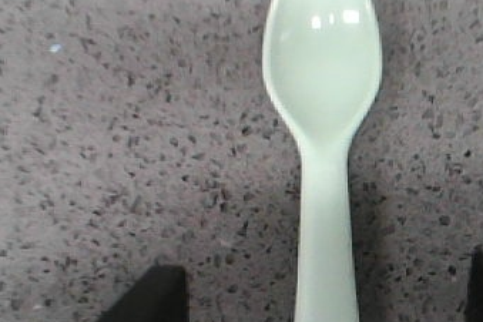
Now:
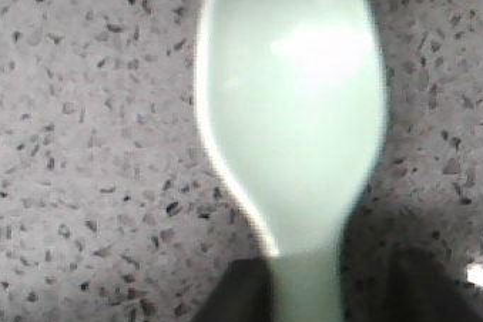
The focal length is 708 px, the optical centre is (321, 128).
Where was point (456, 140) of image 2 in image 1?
[431, 97]
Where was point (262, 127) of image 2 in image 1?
[312, 72]
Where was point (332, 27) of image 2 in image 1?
[358, 15]
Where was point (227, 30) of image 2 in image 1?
[293, 13]
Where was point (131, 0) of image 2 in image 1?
out of view
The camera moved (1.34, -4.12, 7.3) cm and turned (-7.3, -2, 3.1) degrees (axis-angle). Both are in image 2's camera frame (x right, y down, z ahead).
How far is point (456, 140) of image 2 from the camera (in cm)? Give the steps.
Same point in image 1: (431, 97)
Lens distortion: small
Without the rotation = (431, 97) rotated by (7.3, 2, -3.1) degrees = (454, -2)
Disparity in y = -2 - 140 = -142 px
Pixels from centre = -2 - 128 = -130 px
Depth = (focal length * move down - pixels from centre * move ahead) / disparity = (708 * (-4.12) - (-130) * 7.3) / (-142) = (-2916.96 - (-949)) / (-142) = -1967.96 / (-142) = 13.9 cm
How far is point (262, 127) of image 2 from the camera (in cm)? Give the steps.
Same point in image 1: (312, 72)
Lens distortion: small
Without the rotation = (312, 72) rotated by (7.3, 2, -3.1) degrees = (331, -20)
Disparity in y = -20 - 127 = -147 px
Pixels from centre = -20 - 128 = -148 px
Depth = (focal length * move down - pixels from centre * move ahead) / disparity = (708 * (-4.12) - (-148) * 7.3) / (-147) = (-2916.96 - (-1080.4)) / (-147) = -1836.56 / (-147) = 12.5 cm
